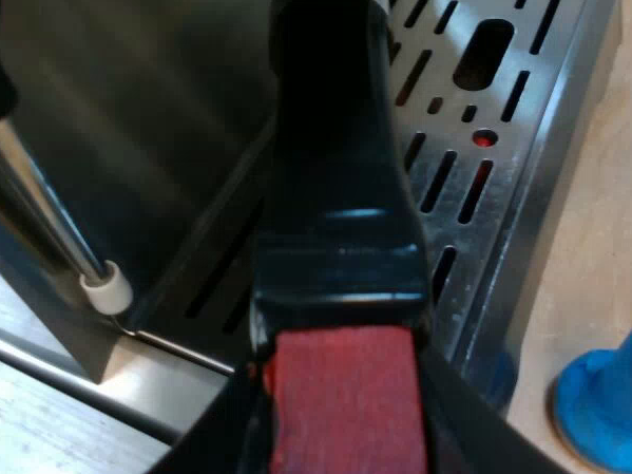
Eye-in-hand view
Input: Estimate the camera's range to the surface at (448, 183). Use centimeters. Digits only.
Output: 26.8
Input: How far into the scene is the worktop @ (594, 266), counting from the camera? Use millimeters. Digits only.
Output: 303
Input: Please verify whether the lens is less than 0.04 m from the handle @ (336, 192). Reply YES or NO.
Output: NO.
